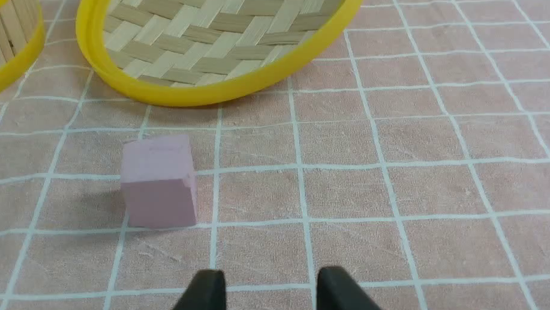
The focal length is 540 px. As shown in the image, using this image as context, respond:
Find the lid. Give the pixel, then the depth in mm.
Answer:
(224,14), 413 mm

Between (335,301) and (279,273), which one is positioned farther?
(279,273)

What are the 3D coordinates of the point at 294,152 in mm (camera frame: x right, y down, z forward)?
(11, -2, 320)

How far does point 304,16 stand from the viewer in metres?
0.371

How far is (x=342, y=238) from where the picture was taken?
0.892 ft

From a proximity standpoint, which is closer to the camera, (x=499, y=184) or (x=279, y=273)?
(x=279, y=273)

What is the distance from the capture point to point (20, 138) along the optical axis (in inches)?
13.29

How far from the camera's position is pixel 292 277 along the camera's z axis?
0.836 feet

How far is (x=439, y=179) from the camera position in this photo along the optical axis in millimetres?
301

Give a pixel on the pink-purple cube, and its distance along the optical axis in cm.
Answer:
(159, 181), 25.8 cm

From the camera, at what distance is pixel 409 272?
25.6 cm

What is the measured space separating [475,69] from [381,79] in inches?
2.54

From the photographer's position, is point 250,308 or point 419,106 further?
point 419,106

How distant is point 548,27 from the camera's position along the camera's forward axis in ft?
1.371

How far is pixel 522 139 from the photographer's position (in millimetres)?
324

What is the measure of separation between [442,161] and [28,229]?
0.229 m

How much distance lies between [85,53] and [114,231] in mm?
166

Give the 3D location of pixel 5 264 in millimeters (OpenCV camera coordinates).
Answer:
(-134, 54, 264)

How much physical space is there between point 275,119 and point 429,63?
0.400ft
